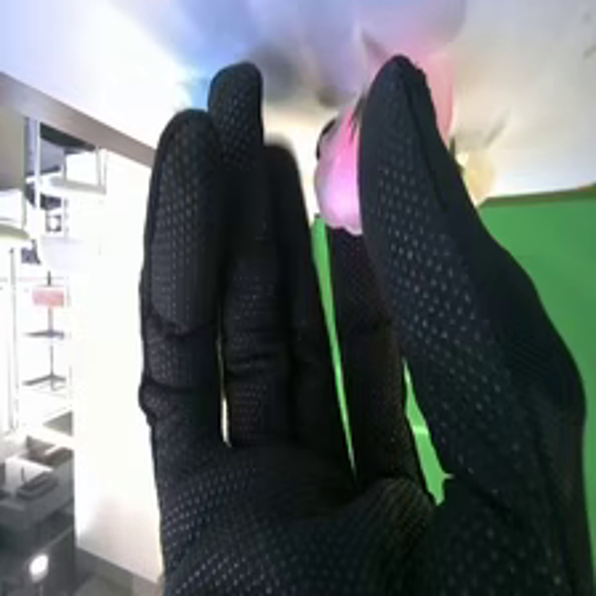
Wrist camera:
how far between the surface at (35, 86) and the surface at (65, 102)
Measure in cm. Round it.
=> 1 cm
Range to the surface at (65, 102)?
(1) 6 cm
(2) 29 cm
(3) 3 cm
(4) 14 cm
=> (4)
Give me the depth of the surface at (35, 86).
(1) 3 cm
(2) 13 cm
(3) 6 cm
=> (2)
